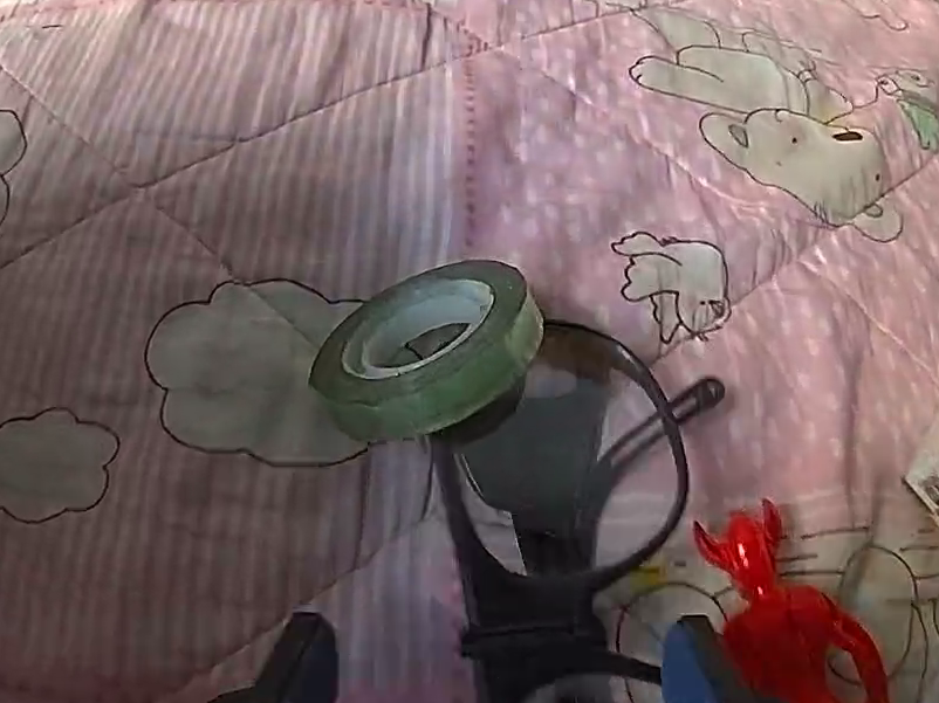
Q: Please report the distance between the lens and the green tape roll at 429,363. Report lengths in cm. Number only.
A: 13.6
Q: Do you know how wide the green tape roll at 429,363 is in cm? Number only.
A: 4.7
